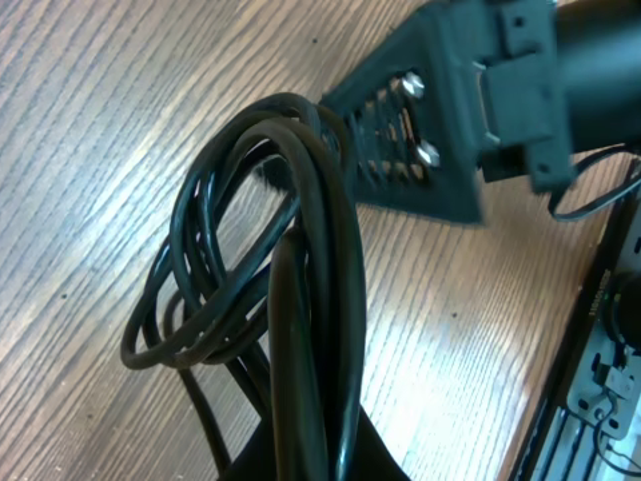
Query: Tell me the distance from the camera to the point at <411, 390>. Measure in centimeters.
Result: 32.6
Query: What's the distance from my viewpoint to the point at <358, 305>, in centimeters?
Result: 7.7
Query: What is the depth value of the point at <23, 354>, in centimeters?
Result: 25.3
